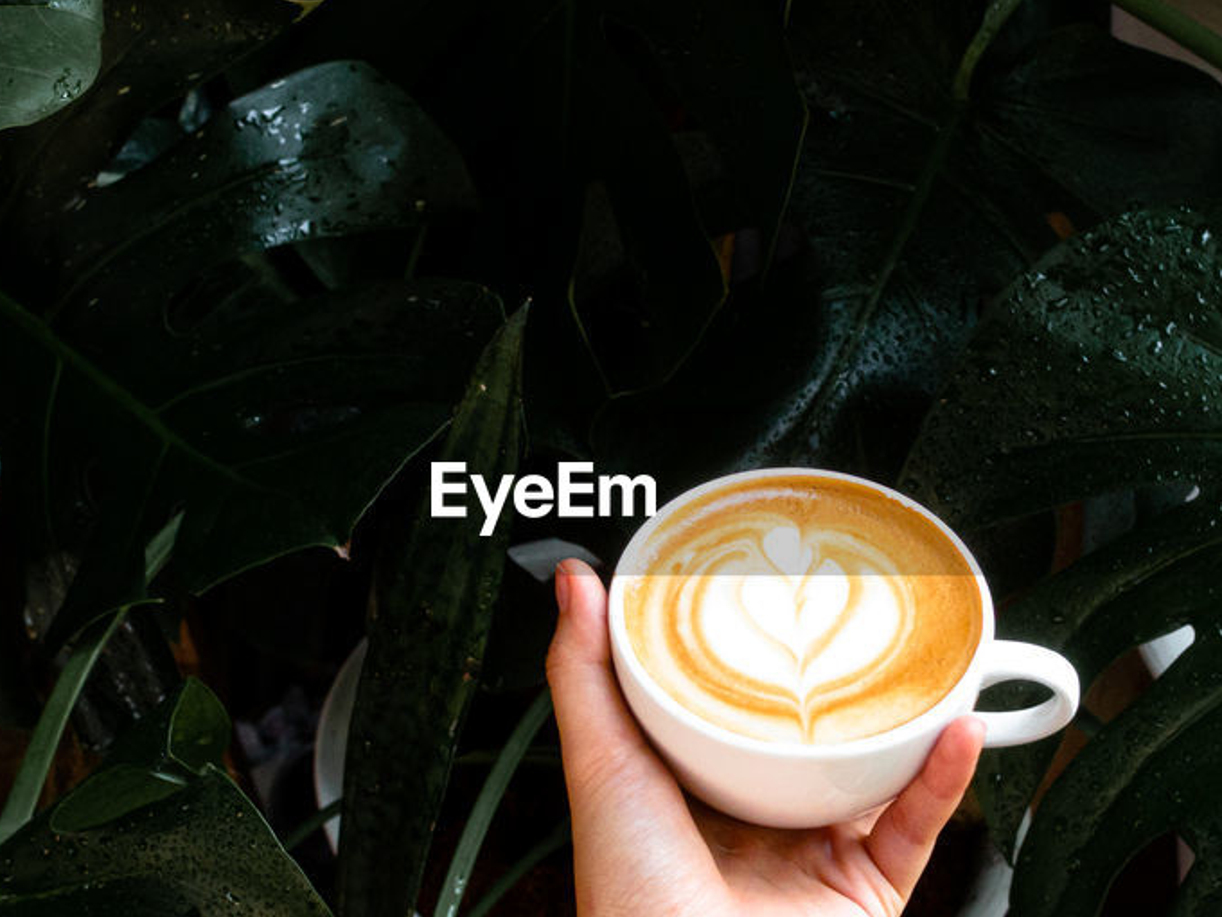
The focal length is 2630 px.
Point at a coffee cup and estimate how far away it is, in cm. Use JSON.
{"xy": [811, 644], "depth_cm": 68.4}
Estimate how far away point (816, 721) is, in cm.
67.1
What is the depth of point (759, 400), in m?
0.85
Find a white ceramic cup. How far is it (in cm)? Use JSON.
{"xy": [829, 765], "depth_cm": 66.1}
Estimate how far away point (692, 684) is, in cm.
67.6
